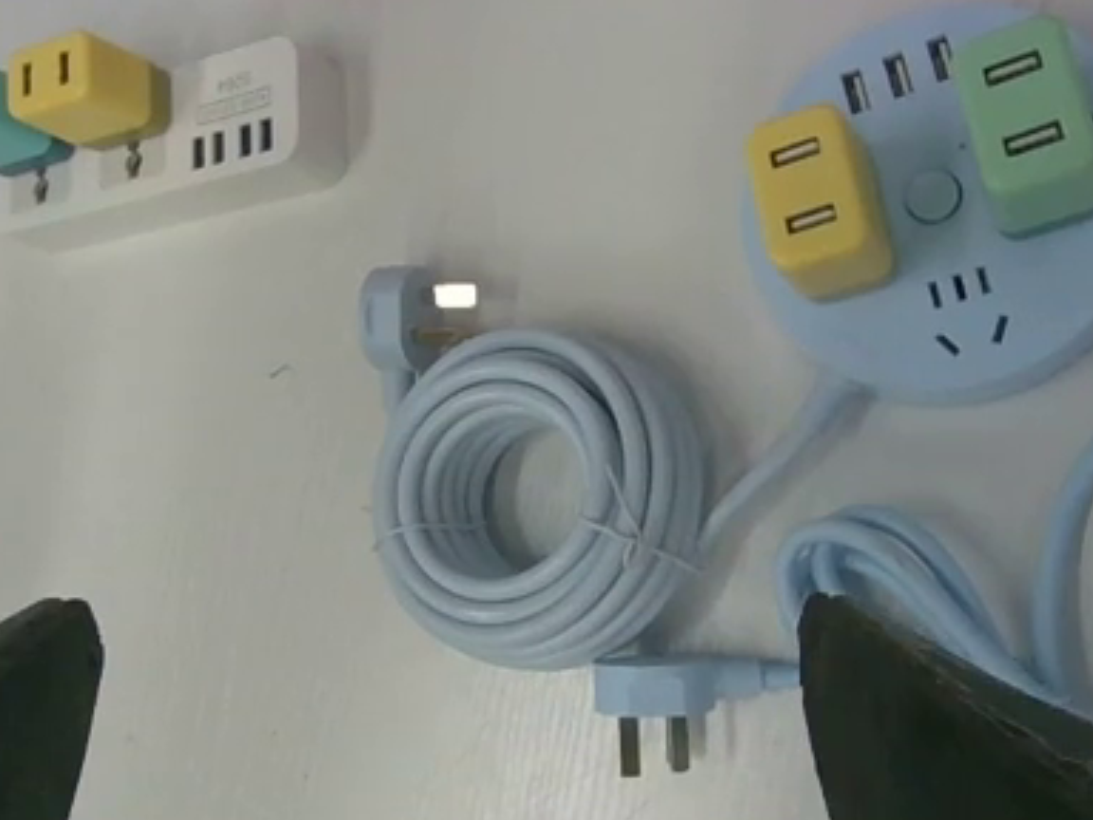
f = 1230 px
Query: Which edge of the photo, left or right, is the teal plug at pixel (1014, 64) farther from?
Result: left
Query: Suppose something hits the yellow plug at pixel (815, 175) on the side next to the teal plug at pixel (1014, 64). Does the yellow plug at pixel (815, 175) move left or right in the image?
Result: left
